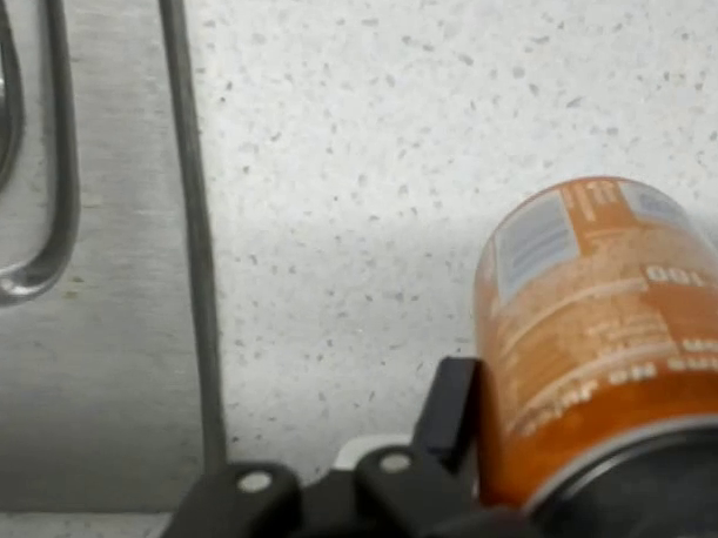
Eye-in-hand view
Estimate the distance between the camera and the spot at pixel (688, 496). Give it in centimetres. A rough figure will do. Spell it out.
twelve centimetres
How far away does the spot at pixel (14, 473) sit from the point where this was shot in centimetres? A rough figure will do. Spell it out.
thirty centimetres
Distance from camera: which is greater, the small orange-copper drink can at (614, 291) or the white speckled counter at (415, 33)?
the white speckled counter
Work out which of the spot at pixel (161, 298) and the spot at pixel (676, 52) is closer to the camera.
the spot at pixel (676, 52)
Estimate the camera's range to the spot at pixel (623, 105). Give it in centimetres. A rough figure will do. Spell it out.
twenty-three centimetres
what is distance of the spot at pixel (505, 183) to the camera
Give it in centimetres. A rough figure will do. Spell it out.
twenty-four centimetres
